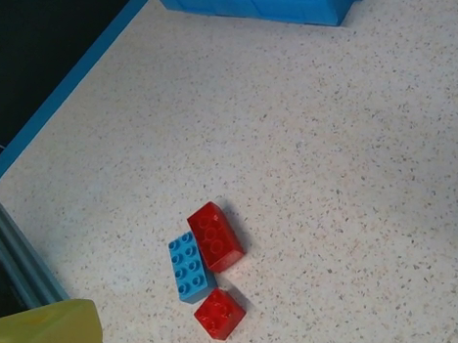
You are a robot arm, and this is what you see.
Input: longest dimension the blue brick at (195, 279)
1) 287 mm 2) 611 mm 3) 63 mm 4) 134 mm
Output: 3) 63 mm
Input: Any idea how wide the small red lego at (218, 314) is?
1) 20 mm 2) 35 mm
Output: 2) 35 mm
Input: what is distance of the blue brick at (195, 279) to the camera
1) 355 mm 2) 105 mm 3) 193 mm
Output: 1) 355 mm
Input: I'd like to know the distance between the small red lego at (218, 314) and the blue brick at (195, 279).
1) 42 mm 2) 21 mm 3) 11 mm
Output: 1) 42 mm
